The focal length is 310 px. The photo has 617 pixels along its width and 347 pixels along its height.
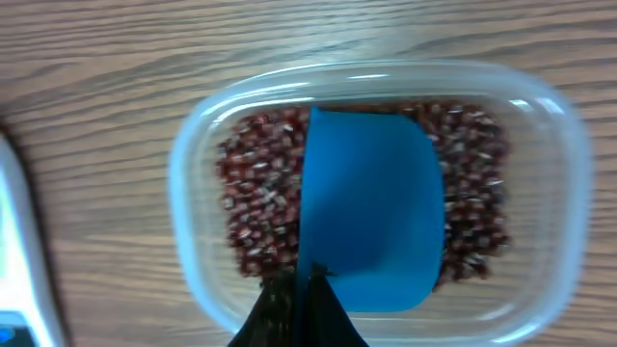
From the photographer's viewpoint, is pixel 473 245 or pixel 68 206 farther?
pixel 68 206

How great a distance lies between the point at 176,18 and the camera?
18.6 cm

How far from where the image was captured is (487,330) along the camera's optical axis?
0.205 m

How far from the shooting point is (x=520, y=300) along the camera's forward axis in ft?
0.649

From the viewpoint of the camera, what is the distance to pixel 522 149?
0.586ft

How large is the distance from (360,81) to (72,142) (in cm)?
19.5

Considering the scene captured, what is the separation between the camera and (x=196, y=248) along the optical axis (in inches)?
8.55

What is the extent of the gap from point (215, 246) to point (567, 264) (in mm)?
224

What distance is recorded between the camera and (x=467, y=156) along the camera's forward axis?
157 millimetres

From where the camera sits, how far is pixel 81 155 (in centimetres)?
21.2

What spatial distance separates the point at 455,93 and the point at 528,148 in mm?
54

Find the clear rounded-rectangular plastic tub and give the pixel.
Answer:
(193,165)

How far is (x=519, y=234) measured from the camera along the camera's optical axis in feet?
0.620

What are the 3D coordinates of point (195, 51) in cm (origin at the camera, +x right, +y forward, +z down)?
(-6.7, 18.8, -7.3)

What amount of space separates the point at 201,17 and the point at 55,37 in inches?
3.88

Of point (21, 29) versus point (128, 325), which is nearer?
point (21, 29)

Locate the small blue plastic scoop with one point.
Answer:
[371,212]

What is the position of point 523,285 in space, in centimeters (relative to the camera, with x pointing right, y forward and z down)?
(13.8, 19.6, 7.2)

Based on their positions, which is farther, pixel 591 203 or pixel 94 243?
pixel 94 243
